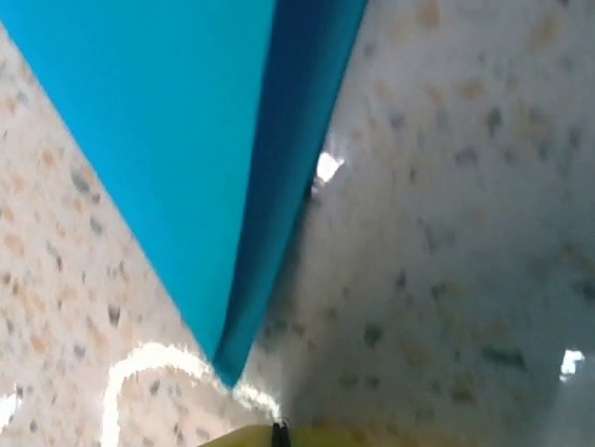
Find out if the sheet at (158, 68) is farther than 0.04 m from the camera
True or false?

true

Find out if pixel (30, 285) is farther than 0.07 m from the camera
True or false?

true

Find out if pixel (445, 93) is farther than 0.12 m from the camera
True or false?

false

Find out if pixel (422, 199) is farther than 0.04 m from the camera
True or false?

true

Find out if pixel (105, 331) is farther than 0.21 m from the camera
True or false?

false

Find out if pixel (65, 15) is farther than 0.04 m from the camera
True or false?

true

